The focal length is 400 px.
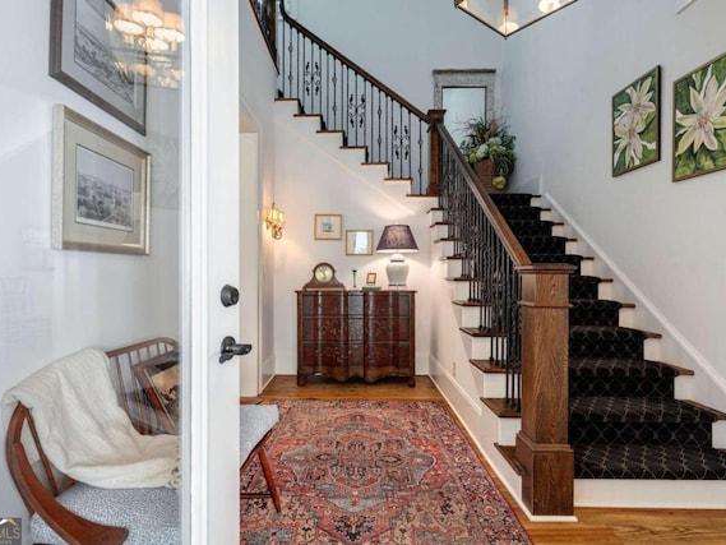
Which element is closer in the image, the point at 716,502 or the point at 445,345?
the point at 716,502

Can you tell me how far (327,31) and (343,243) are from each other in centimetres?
335

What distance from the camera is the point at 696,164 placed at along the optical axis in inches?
99.8

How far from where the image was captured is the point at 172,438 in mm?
961

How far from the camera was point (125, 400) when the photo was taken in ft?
3.49

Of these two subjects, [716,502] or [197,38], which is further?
[716,502]

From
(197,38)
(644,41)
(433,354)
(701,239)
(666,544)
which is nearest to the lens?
(197,38)

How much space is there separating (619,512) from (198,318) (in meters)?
2.15

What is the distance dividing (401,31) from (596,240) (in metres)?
4.03

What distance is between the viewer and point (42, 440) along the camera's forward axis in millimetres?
888

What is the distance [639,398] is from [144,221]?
2.88 m

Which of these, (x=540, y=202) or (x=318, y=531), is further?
(x=540, y=202)

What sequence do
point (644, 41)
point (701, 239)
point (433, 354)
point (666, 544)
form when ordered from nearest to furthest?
point (666, 544)
point (701, 239)
point (644, 41)
point (433, 354)

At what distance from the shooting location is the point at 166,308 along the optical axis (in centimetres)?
96

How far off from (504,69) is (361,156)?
9.40 feet

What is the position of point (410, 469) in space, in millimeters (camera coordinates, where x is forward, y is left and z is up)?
(2287, -268, -1127)

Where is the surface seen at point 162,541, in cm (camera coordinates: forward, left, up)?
(92, 47, -64)

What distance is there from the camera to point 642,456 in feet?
6.88

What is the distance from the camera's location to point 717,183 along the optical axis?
7.83 ft

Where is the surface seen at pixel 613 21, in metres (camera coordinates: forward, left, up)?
(3.43, -2.11, 2.12)

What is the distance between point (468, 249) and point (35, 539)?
9.78 ft

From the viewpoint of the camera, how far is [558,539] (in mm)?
1719

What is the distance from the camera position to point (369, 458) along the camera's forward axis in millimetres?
2394
